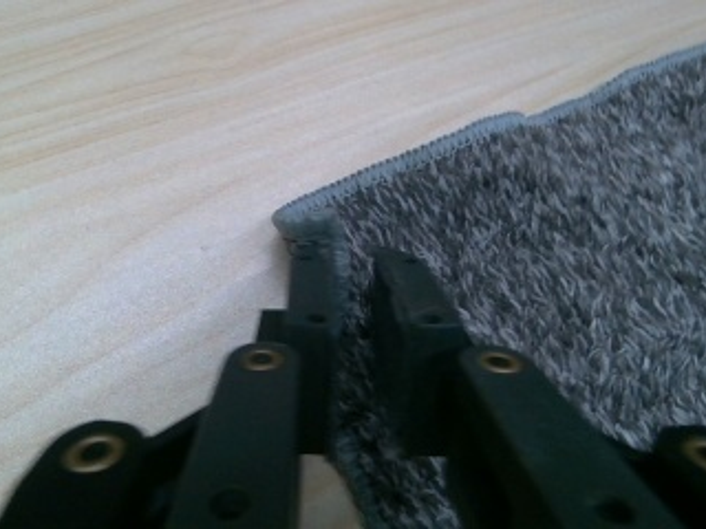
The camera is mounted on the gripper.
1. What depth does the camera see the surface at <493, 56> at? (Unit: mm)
166
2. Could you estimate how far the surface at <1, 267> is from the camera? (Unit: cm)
10.8
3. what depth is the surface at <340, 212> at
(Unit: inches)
4.3
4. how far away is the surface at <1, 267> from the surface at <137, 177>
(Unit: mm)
40
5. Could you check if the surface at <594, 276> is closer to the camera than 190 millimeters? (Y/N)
Y.
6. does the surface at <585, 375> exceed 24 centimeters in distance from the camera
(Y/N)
N.
